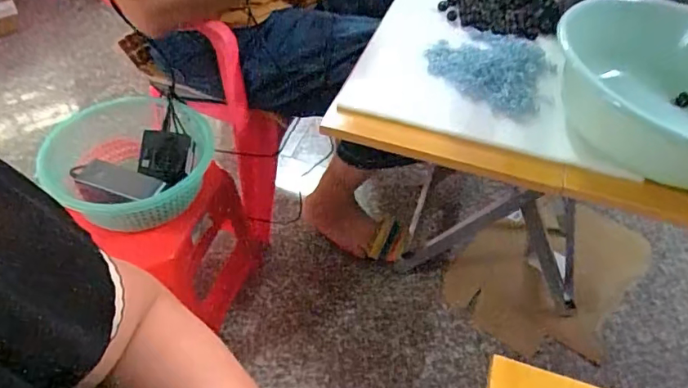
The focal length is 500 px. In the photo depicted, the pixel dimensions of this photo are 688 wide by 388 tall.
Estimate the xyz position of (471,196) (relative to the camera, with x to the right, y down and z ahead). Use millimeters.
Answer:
(308, 7, 1205)

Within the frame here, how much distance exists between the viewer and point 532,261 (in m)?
1.093

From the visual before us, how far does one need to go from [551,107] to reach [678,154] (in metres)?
0.153

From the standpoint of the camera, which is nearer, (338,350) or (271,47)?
(271,47)

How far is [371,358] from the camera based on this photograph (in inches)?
37.22

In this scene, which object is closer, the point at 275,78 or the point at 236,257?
the point at 275,78

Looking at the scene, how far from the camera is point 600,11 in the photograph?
0.644 metres

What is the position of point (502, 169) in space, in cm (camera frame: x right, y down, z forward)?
(18.3, -2.8, 57.6)

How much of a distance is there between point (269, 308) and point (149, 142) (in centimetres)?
40.7

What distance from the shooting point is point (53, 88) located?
5.366ft

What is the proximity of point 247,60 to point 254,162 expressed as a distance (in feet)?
0.682

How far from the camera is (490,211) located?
35.20 inches

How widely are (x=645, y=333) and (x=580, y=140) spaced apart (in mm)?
526

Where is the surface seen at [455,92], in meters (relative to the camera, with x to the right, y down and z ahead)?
(0.148, -0.135, 0.664)

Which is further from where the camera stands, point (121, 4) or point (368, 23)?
point (368, 23)

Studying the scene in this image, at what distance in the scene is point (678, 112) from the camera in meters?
0.704

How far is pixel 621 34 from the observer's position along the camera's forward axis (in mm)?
666

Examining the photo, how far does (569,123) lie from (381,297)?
552 mm

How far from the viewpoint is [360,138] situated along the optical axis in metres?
0.611

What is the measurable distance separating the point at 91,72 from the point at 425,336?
134.0 centimetres

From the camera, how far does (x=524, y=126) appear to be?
629 mm

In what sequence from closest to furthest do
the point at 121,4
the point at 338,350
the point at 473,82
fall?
the point at 473,82, the point at 121,4, the point at 338,350

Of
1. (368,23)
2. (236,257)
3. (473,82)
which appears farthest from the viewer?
(236,257)
